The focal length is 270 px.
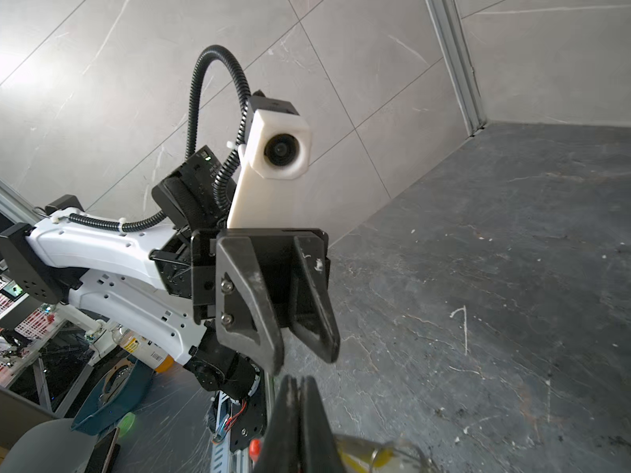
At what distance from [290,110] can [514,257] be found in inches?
15.59

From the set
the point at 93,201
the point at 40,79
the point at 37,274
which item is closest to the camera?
the point at 37,274

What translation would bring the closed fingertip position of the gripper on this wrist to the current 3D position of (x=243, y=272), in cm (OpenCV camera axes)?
(-3.4, -3.2, 5.1)

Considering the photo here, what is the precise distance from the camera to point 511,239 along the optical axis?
420 mm

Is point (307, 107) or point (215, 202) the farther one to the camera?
point (307, 107)

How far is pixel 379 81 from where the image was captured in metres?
0.669

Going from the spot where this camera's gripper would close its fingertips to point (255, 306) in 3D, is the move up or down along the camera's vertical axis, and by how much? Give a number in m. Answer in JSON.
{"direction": "up", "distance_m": 0.018}

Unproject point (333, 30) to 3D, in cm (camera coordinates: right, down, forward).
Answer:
(4.0, -44.0, 61.0)

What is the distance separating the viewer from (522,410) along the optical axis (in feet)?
0.911

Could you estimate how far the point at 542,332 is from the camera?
0.316 metres

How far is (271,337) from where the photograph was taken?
0.119 meters

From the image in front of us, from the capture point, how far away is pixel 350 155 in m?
0.719

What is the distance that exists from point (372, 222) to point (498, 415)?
0.442 m

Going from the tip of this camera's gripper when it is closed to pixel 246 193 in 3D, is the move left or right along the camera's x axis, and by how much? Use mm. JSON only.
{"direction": "left", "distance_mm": 40}

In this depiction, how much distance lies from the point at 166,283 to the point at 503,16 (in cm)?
74.3

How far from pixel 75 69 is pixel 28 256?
0.430 metres

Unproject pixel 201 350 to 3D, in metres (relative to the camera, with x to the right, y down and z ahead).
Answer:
(-0.188, 0.174, 0.423)

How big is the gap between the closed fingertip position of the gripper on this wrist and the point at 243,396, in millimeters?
458

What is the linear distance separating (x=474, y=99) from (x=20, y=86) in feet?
3.380

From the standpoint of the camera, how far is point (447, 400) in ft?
1.045

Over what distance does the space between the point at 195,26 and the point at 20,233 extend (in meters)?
0.487

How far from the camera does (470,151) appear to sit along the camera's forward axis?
2.129ft

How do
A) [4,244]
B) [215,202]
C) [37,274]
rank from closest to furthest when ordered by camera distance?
[215,202], [4,244], [37,274]

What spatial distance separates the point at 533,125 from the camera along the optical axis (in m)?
0.585

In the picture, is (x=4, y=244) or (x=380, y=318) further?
(x=380, y=318)

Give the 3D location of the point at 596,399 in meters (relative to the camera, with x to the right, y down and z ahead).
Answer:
(0.256, 0.139, 0.258)

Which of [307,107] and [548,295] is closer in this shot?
[548,295]
